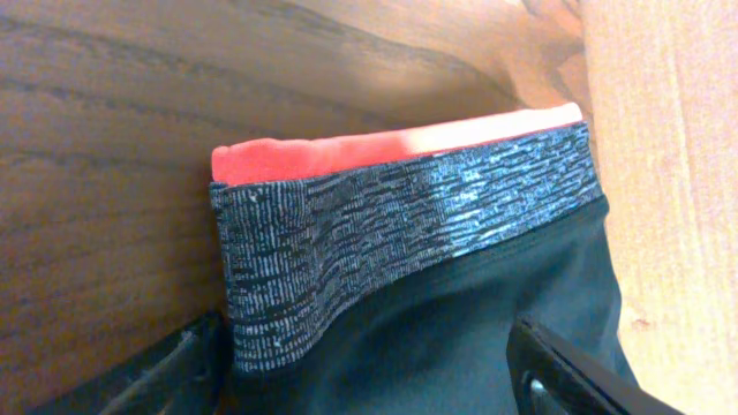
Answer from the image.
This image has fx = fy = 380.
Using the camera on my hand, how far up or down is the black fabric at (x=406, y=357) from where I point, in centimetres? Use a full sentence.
Looking through the wrist camera, the vertical separation between the gripper's forward line and the black fabric at (x=406, y=357) is 1.4cm down.

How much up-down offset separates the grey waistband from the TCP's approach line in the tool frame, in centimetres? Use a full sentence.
According to the wrist camera, the grey waistband sits relative to the claw's center line at 2.7cm up.

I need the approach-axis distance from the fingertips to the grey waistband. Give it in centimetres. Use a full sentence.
The approach depth from the fingertips to the grey waistband is about 0.7cm.

